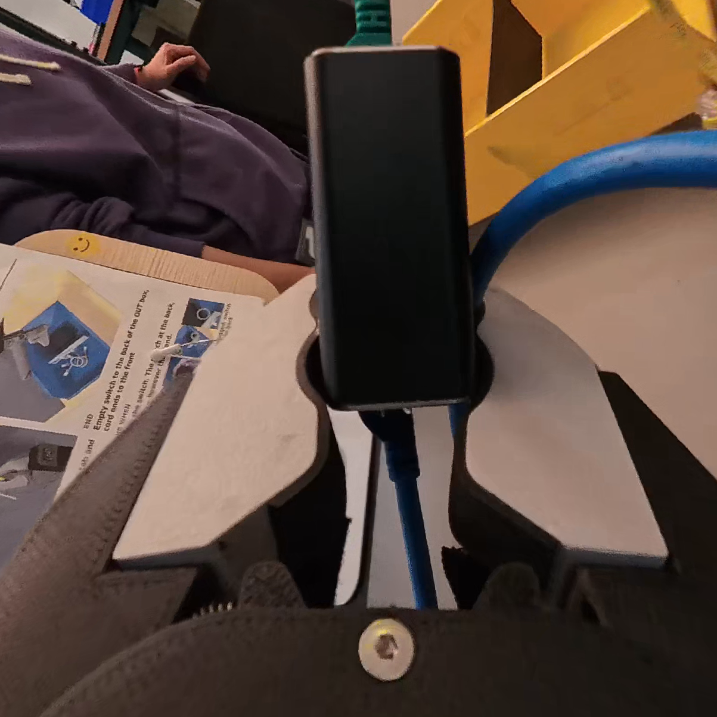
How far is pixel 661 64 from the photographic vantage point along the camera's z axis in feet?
0.853

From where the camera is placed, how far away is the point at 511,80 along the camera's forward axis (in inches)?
15.14

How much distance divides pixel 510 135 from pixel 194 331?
1.019ft

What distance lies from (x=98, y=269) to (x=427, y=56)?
43.1 cm

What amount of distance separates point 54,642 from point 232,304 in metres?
0.410

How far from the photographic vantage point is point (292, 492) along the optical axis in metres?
0.073

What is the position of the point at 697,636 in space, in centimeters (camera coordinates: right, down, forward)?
(3.9, 3.1, 5.4)

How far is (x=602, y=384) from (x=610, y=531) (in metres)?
0.031

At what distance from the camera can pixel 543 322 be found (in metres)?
0.103

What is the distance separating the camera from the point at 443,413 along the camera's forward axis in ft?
1.395

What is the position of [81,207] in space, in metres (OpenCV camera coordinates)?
(-0.308, -0.175, 0.559)

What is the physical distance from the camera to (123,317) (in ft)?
1.410

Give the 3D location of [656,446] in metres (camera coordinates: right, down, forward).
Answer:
(0.048, 0.014, 0.074)

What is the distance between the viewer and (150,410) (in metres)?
0.090

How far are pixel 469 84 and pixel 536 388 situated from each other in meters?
0.532

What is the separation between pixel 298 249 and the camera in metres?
0.706

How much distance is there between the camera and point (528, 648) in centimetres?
5.2

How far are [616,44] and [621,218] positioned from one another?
11.7 centimetres
